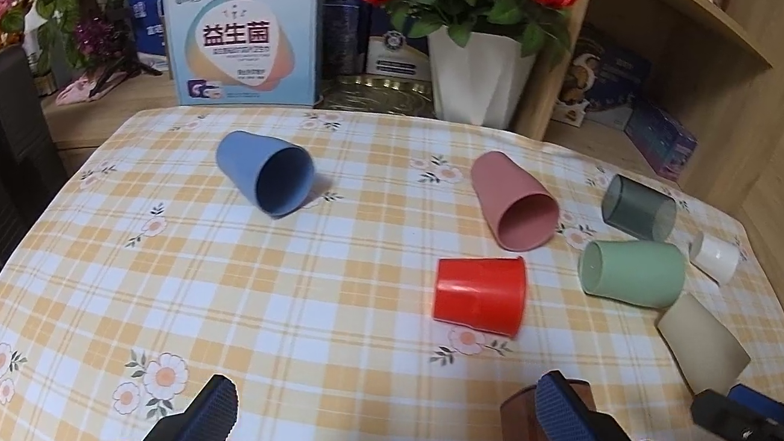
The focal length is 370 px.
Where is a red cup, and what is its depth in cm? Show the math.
Pixel: (480, 295)
Opposite edges: (434, 291), (525, 298)
Span in pixels = √((525 - 434)² + (298 - 291)²) = 91 px
True span ≈ 6.6 cm
Depth = focal length × true span / span in pixels = 370 × 6.6 / 91 = 26.8 cm
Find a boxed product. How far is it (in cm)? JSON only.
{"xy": [245, 44], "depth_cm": 48.6}
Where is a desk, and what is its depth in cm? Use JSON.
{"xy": [279, 291], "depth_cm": 29.5}
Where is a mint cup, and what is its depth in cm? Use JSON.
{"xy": [632, 273], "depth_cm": 29.0}
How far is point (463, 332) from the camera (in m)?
0.289
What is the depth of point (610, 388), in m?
0.263
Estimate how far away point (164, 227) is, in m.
0.328
